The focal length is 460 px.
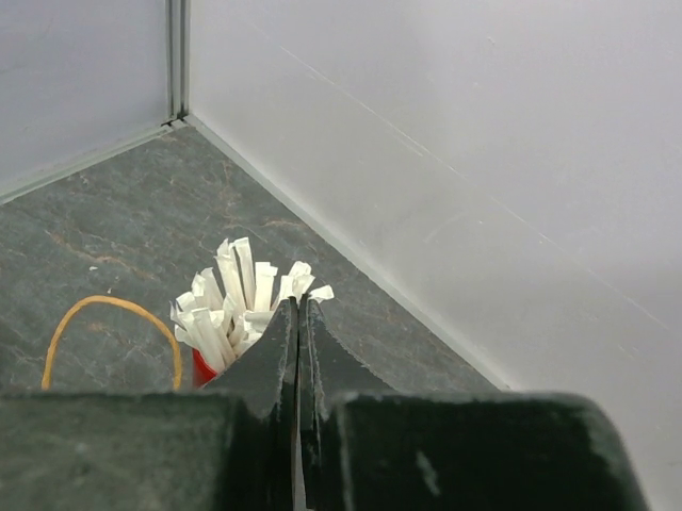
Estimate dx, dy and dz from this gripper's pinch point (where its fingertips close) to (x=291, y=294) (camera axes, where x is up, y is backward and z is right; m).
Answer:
(-0.022, -0.310, -0.037)

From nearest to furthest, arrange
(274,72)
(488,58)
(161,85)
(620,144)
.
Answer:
(620,144), (488,58), (274,72), (161,85)

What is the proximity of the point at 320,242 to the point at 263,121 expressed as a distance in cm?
23.2

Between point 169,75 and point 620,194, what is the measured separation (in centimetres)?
76.0

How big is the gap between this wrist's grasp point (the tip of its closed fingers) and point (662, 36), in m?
0.450

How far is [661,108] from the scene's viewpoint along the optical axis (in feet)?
1.460

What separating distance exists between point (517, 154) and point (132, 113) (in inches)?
27.10

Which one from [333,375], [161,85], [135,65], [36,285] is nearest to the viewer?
[333,375]

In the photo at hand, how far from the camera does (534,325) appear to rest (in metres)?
0.644

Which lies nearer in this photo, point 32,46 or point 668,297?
point 668,297

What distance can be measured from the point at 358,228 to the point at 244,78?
0.319 metres

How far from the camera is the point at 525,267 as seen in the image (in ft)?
1.999

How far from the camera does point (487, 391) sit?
2.281 ft

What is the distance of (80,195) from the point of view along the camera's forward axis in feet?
2.325

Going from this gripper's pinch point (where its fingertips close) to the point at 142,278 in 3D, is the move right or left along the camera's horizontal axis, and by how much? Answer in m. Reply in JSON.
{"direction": "left", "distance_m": 0.277}

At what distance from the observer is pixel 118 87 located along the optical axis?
78.7cm

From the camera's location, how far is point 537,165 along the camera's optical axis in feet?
1.766

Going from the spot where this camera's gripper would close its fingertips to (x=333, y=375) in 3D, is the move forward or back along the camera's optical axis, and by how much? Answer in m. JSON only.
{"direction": "back", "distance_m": 0.064}

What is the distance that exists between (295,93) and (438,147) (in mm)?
251

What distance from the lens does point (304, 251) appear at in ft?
2.498

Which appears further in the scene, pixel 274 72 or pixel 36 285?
pixel 274 72

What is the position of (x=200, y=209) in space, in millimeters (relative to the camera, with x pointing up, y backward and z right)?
(78, -757, -236)

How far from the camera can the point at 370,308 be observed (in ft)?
2.389

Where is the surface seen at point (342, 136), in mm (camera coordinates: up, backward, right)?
(179, -697, 1)

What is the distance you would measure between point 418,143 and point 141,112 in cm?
55.7

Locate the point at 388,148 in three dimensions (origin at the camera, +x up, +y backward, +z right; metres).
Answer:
(0.150, -0.655, 0.065)

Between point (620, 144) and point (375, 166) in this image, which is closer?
point (620, 144)
